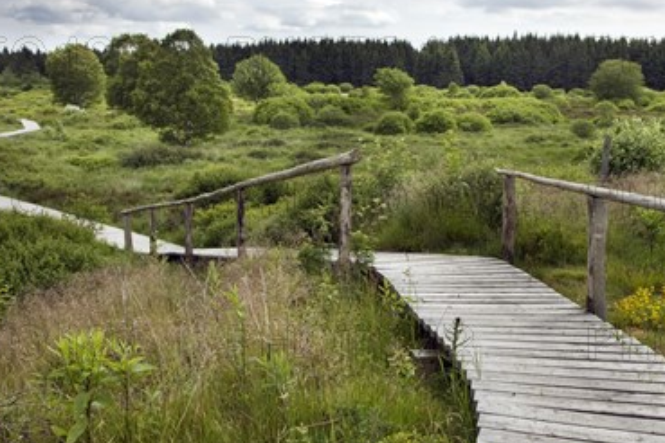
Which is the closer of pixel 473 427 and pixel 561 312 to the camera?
pixel 473 427

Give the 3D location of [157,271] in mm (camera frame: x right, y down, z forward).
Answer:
(-2081, 600, 9088)

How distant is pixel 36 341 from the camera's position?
5.95m

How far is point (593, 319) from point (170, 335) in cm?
316

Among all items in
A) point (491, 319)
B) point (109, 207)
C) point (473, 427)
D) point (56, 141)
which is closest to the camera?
point (473, 427)

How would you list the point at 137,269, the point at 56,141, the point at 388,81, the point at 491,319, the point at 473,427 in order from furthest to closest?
1. the point at 388,81
2. the point at 56,141
3. the point at 137,269
4. the point at 491,319
5. the point at 473,427

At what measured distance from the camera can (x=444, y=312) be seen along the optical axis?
229 inches

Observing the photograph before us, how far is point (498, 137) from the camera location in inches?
1681

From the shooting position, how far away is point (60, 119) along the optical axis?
6224 cm

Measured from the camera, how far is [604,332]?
5.24 meters

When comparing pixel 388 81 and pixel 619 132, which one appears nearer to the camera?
pixel 619 132

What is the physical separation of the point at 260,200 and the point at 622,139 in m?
9.37

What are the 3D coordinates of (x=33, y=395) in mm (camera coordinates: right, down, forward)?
(-1710, 1004, 4399)

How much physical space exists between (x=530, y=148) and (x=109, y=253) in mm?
28118

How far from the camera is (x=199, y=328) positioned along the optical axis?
5.19 meters

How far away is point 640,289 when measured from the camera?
6.91 meters

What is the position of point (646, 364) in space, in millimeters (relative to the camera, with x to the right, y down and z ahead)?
(2003, 915, 4527)

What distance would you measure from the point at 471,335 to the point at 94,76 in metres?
69.3

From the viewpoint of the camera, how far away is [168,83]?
35823 millimetres

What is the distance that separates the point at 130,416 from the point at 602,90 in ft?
233

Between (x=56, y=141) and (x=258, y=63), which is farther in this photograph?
(x=258, y=63)

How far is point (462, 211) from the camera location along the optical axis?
9687mm

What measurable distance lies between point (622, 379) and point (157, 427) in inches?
105
